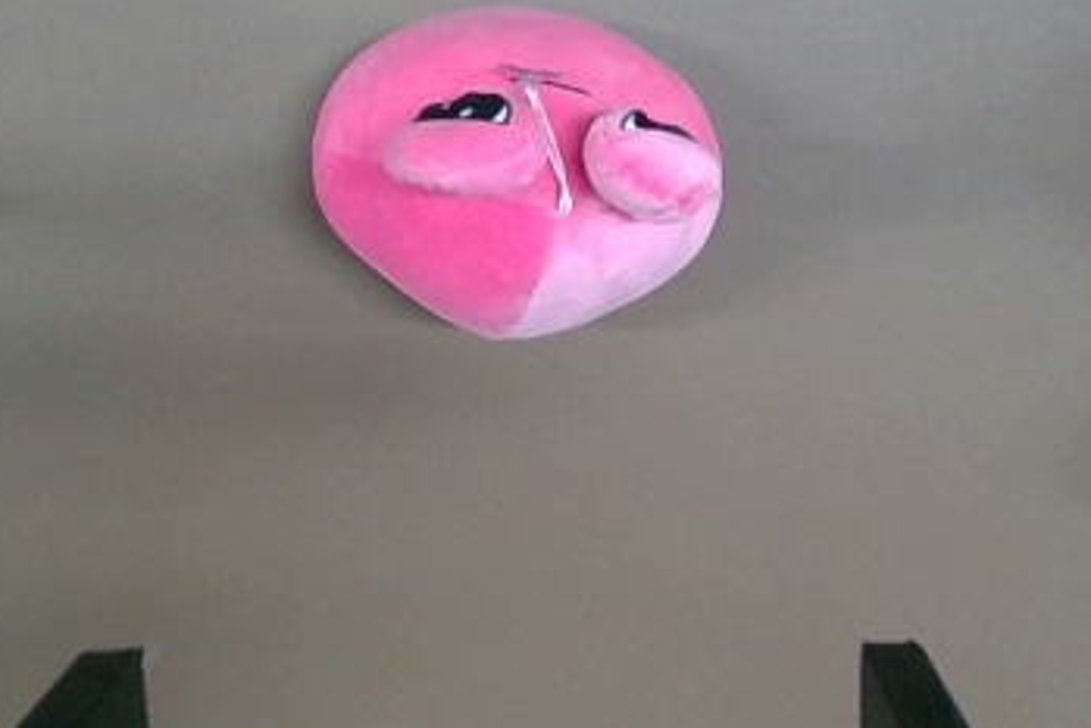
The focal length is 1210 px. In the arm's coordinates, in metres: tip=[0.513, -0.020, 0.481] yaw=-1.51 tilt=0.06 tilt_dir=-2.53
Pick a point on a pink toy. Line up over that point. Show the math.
Pink toy: at (526, 173)
Spot straight below the gripper: (527, 237)
Gap right in the picture ≈ 0.001 m
Gap up in the picture ≈ 0.031 m
Picture right, in the arm's axes = (cos(yaw), sin(yaw)) = (cos(-1.51), sin(-1.51)) = (0.061, -0.998)
Picture up, in the arm's axes = (-sin(yaw), cos(yaw)) = (0.998, 0.061)
Move = gap right × picture right + gap up × picture up = 0.001 × (0.061, -0.998) + 0.031 × (0.998, 0.061) = (0.031, 0.001) m
Target = tip + move = (0.513, -0.020) + (0.031, 0.001) = (0.544, -0.019) m
Length of the move = √(0.031² + 0.001²) = 0.031 m
Already lined up (within 0.02 m)? 0.031 ≥ 0.02, so no
